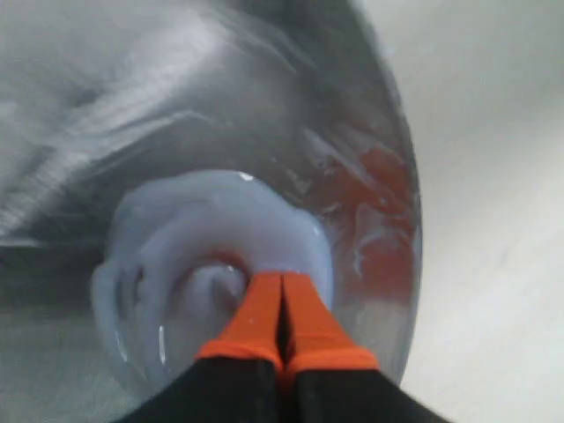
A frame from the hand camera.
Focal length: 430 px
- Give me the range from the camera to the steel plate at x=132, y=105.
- about 0.099 m
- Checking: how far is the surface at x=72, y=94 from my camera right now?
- about 0.095 m
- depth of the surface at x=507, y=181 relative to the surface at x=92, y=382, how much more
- about 0.031 m
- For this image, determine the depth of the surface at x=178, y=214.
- about 0.110 m
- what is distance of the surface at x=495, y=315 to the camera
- about 0.163 m
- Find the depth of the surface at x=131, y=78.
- about 0.098 m
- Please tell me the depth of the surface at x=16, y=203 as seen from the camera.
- about 0.097 m
